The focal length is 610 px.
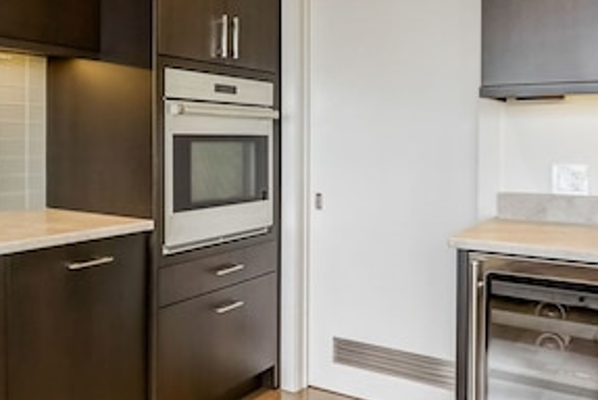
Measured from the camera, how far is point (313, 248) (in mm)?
3154

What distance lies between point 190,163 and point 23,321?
0.89 meters

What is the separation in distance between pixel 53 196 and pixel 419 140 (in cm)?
165

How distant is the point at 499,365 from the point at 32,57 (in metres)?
2.12

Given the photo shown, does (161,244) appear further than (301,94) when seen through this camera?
No

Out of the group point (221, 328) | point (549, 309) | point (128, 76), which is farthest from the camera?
point (221, 328)

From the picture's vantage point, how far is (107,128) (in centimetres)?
237

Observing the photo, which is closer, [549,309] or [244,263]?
[549,309]

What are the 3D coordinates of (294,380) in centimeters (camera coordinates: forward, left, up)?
(315, 4, -89)

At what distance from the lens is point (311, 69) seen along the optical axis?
305 centimetres

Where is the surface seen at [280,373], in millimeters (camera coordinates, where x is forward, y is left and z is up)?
(3180, 111, -866)

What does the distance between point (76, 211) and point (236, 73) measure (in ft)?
3.02

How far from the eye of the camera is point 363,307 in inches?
120

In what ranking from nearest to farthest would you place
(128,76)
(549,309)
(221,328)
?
(549,309) → (128,76) → (221,328)

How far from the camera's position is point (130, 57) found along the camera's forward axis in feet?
7.50

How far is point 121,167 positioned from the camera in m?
2.34

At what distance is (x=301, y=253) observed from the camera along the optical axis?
10.2 feet

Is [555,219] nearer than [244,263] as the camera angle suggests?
Yes

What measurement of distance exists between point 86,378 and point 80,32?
4.23 feet

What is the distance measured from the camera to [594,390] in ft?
6.33

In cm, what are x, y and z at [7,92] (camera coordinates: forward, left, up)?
(240, 121, 44)

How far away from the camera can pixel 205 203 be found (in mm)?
2572

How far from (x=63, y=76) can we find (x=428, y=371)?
2.08 meters
